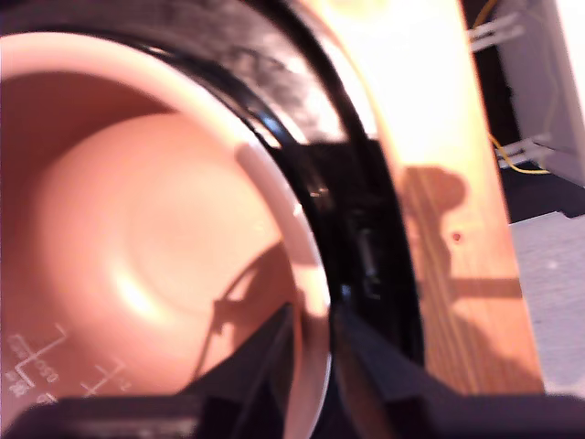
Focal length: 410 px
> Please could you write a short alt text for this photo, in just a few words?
Gripper at the rim of a pinkish pot
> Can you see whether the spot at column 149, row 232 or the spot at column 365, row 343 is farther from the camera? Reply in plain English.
The spot at column 149, row 232 is further.
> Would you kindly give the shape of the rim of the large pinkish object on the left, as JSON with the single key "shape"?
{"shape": "round"}
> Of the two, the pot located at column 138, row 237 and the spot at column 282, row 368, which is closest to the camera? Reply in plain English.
That would be the spot at column 282, row 368.
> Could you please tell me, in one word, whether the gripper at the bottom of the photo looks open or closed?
Open
